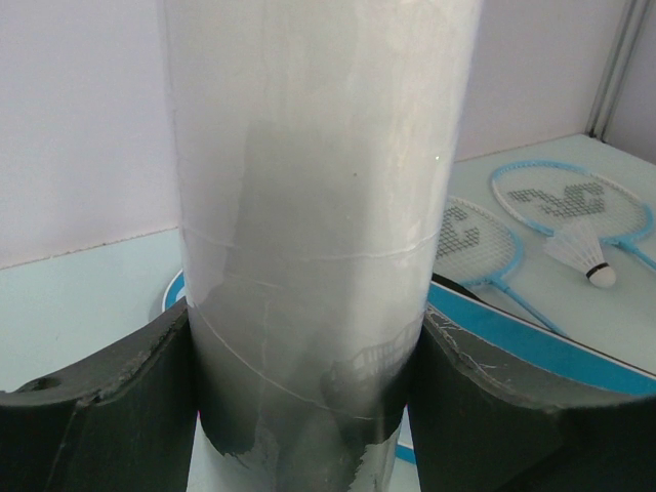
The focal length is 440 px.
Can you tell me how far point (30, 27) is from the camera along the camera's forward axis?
0.49 m

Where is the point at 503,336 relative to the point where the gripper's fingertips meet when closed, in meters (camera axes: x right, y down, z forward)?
(0.182, 0.072, 0.293)

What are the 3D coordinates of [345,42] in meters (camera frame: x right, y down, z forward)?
(0.003, -0.030, 0.064)

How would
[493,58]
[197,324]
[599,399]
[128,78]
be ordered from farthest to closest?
[493,58], [128,78], [197,324], [599,399]

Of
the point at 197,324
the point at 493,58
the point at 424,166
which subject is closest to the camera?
the point at 424,166

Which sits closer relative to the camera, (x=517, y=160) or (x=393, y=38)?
(x=393, y=38)

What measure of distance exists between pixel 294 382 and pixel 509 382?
42 millimetres

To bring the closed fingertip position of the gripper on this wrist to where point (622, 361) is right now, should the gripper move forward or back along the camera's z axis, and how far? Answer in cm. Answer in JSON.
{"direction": "forward", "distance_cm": 25.4}

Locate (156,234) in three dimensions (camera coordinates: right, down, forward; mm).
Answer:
(-257, -18, 652)

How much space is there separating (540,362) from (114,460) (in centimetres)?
42.3

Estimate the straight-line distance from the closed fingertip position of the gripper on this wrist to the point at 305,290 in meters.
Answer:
0.07

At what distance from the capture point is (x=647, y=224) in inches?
24.12

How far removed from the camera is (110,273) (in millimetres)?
582

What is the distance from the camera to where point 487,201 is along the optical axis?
27.04 inches

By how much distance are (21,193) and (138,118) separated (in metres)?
0.19

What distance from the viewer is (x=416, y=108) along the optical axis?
7.3 centimetres

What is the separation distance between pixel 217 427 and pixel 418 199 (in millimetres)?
76

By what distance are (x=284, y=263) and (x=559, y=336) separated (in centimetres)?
42.5

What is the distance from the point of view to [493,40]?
0.72m

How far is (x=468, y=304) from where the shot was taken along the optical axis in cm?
47.6

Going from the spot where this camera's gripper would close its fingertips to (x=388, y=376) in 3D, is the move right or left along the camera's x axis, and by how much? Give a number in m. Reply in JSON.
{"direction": "right", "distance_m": 0.021}

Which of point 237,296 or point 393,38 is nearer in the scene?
point 393,38

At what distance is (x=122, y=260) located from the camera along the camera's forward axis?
60.4 centimetres

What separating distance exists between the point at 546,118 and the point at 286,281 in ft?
3.01

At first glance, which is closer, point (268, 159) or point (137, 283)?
point (268, 159)

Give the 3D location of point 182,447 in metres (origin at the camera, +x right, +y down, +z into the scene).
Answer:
(-0.037, 0.051, 0.110)

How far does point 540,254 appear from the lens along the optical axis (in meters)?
0.57
